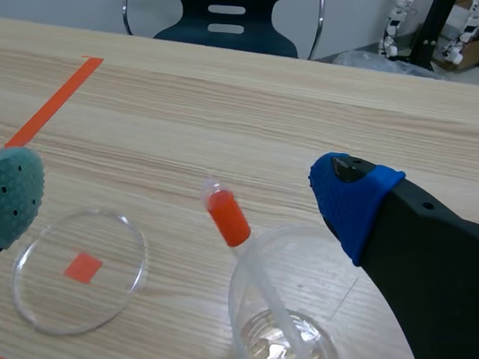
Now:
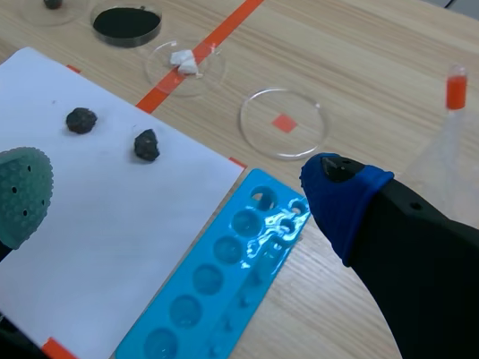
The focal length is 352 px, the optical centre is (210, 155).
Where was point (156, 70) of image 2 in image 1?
out of view
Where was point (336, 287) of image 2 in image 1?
out of view
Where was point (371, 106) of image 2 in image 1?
hidden
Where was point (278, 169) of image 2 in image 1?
[68, 354]
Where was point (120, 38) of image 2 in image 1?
out of view
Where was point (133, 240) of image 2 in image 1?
out of view
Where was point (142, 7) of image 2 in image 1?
out of view
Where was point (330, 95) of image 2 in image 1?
[151, 203]
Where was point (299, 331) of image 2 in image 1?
out of view
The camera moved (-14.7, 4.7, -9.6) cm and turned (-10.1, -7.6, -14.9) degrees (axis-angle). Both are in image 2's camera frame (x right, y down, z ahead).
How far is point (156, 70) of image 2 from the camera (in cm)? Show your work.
Match in image 1: out of view, so can't triangulate
Depth by eye ≈ 40.2 cm
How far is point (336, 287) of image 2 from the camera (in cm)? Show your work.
Match in image 1: out of view, so can't triangulate
Depth by eye ≈ 28.1 cm
